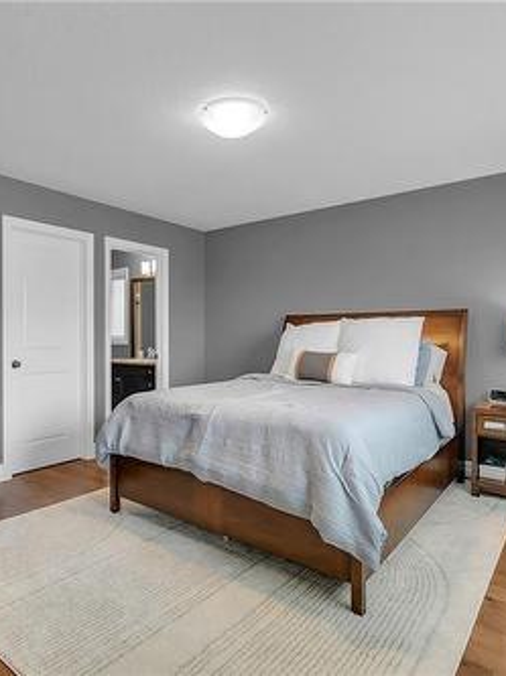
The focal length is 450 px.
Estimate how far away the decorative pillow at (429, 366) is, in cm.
340.4
